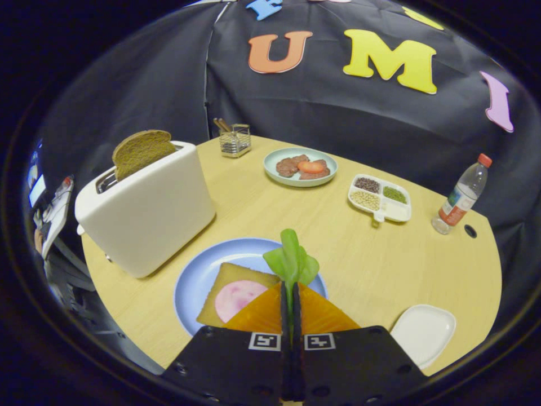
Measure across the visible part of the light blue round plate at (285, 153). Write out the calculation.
Real span: about 20.2 cm
Edge pixels: (264, 167), (337, 167)
Apparent span = 337 - 264 = 73 px
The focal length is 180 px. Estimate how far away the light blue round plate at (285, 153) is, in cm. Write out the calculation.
Depth = focal length * real span / apparent span = 180 * 20.2 / 73 = 49.8 cm
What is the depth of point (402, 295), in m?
0.215
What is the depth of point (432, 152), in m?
0.499
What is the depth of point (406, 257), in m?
0.277
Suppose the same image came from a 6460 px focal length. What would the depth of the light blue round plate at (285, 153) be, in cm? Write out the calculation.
Depth = focal length * real span / apparent span = 6460 * 20.2 / 73 = 1787.6 cm
